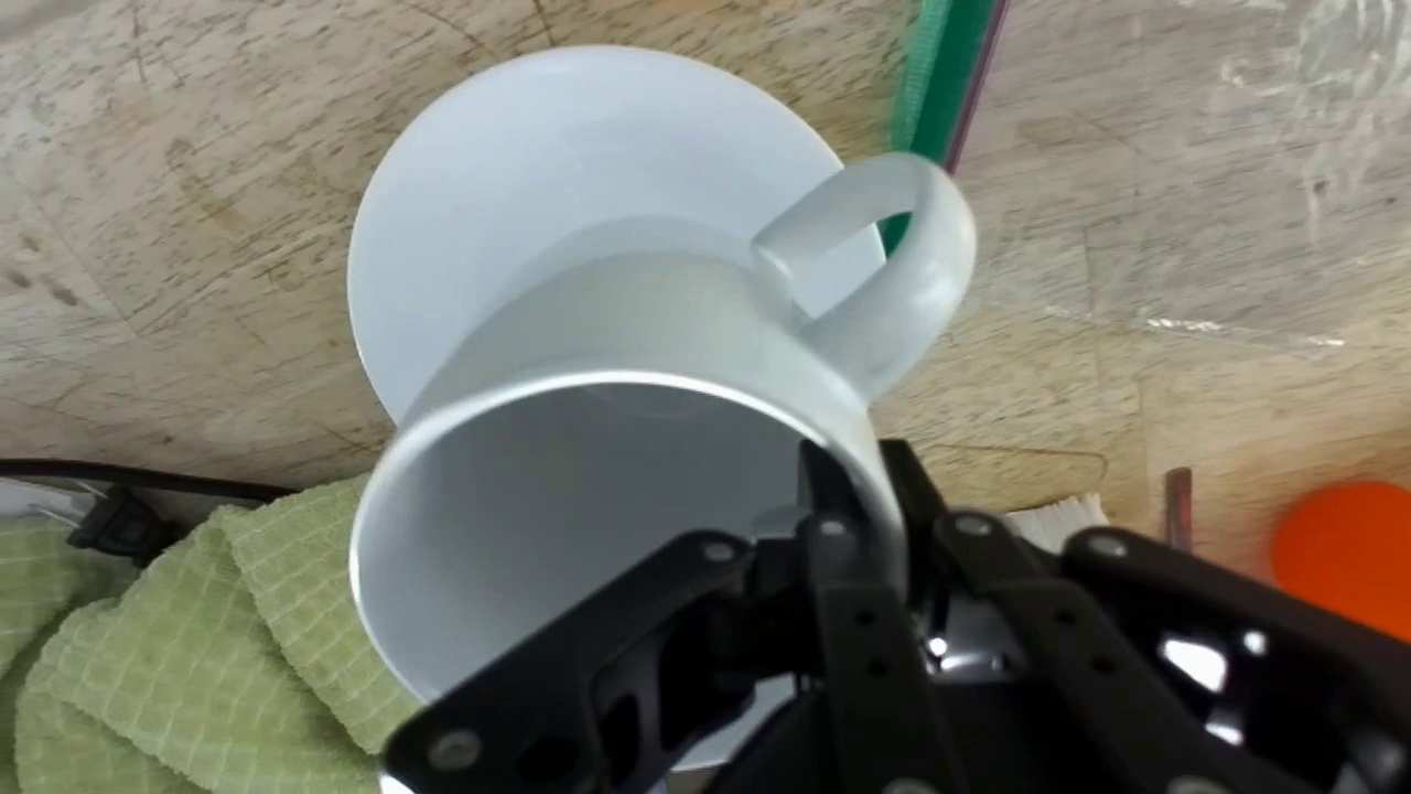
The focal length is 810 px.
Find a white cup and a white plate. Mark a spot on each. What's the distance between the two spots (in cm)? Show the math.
White cup: pixel (614, 415), depth ≈ 22.9 cm
White plate: pixel (590, 136), depth ≈ 23.1 cm
Gap in the image plane ≈ 8.0 cm
Depth gap = 23.1 - 22.9 = 0.2 cm
Straight-line distance = sqrt(gap in the image plane^2 + depth gap^2) = sqrt(8.0^2 + 0.2^2) = 8.0 cm
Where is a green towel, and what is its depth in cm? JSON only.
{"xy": [207, 685], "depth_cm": 29.0}
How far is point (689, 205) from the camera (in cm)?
24.5
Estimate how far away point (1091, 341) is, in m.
0.279
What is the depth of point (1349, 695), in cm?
9.3
